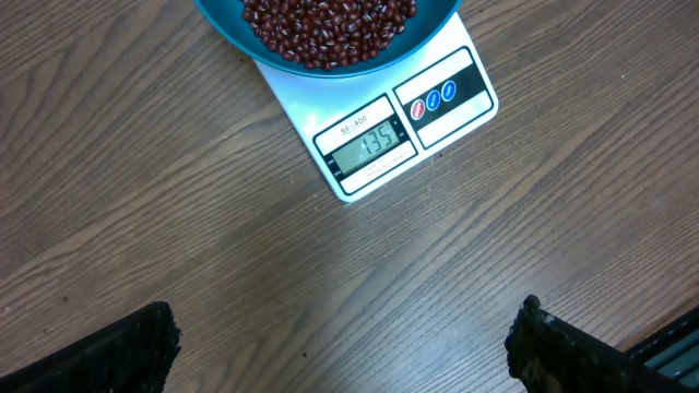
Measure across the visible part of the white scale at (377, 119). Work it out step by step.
Real span ≈ 15.3 cm
Edge pixels: (300, 135), (468, 35)
Span in the image = √((468 − 300)² + (135 − 35)²) = 196 px
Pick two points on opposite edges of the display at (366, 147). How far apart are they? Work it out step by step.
Real span ≈ 5.3 cm
Edge pixels: (337, 165), (394, 130)
Span in the image = √((394 − 337)² + (165 − 130)²) = 67 px
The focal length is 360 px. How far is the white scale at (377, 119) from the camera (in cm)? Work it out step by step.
Distance from the camera = focal length × real span / span in the image = 360 × 15.3 / 196 = 28.1 cm
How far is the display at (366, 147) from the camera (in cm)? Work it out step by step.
Distance from the camera = focal length × real span / span in the image = 360 × 5.3 / 67 = 28.5 cm
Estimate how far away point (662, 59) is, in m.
0.310
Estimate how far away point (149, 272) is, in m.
0.300
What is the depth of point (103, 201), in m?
0.292
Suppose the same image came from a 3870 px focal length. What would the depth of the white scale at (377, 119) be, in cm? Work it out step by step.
Distance from the camera = focal length × real span / span in the image = 3870 × 15.3 / 196 = 302.1 cm
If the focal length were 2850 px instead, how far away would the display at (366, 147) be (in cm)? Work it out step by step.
Distance from the camera = focal length × real span / span in the image = 2850 × 5.3 / 67 = 225.4 cm
